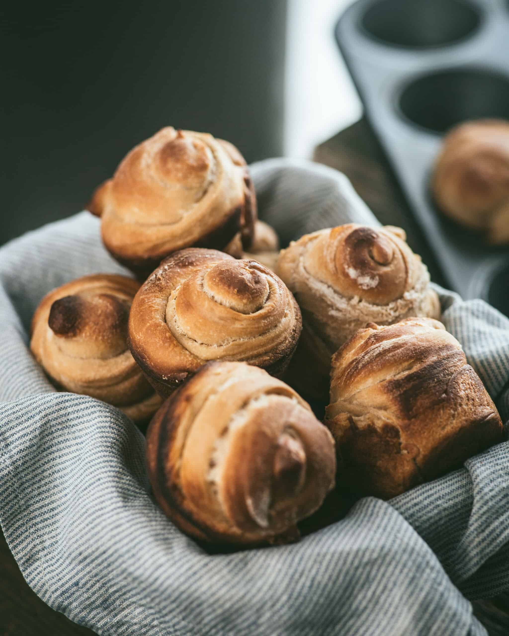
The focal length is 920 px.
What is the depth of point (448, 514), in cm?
35.9
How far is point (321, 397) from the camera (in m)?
0.427
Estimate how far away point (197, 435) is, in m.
0.327
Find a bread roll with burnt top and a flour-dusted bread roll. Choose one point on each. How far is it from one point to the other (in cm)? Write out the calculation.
Bread roll with burnt top: at (406, 407), depth ≈ 35.7 cm
Flour-dusted bread roll: at (238, 456), depth ≈ 31.8 cm
Difference in the image plane ≈ 6.6 cm
Depth difference = 35.7 - 31.8 = 3.9 cm
Distance = sqrt(difference in the image plane^2 + depth difference^2) = sqrt(6.6^2 + 3.9^2) = 7.7 cm
